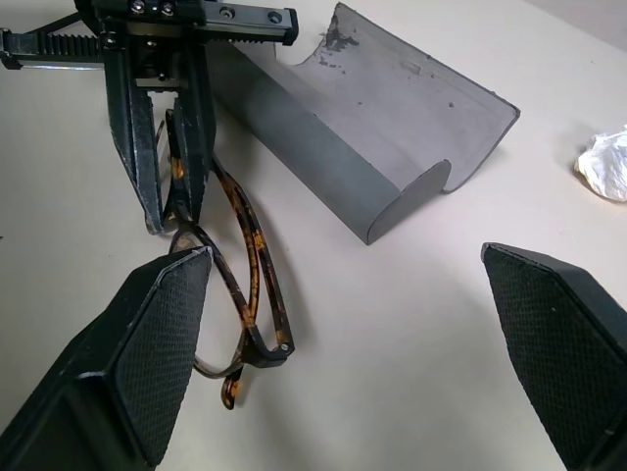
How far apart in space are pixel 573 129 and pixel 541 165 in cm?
6.3

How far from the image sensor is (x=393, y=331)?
15.9 cm

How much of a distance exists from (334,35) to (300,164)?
0.131 m

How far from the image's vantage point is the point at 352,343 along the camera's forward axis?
155 mm

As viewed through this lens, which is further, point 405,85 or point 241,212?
point 405,85

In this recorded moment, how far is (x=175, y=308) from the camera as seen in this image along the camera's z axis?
0.079 meters

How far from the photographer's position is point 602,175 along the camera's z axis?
0.778 feet

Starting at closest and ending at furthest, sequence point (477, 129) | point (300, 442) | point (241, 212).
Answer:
point (300, 442) < point (241, 212) < point (477, 129)

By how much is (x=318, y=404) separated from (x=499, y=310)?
0.076m

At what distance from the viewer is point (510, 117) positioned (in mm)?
214

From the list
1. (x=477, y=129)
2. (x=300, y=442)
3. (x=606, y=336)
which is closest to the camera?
(x=606, y=336)

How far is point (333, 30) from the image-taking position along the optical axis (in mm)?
272

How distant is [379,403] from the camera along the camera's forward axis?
0.459 feet

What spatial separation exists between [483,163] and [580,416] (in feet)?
0.637

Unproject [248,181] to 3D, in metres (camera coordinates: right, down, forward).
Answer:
(-0.033, -0.028, 0.207)

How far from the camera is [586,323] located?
0.064 m

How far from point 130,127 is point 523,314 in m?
0.144

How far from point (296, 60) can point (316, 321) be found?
0.705 ft

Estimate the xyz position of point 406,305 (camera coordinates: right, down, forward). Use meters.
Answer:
(0.042, 0.031, 0.168)

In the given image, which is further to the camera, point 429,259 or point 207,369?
point 429,259

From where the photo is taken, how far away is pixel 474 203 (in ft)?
0.711

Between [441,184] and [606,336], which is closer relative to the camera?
[606,336]

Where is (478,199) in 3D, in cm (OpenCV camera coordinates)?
(9.5, -1.9, 21.9)
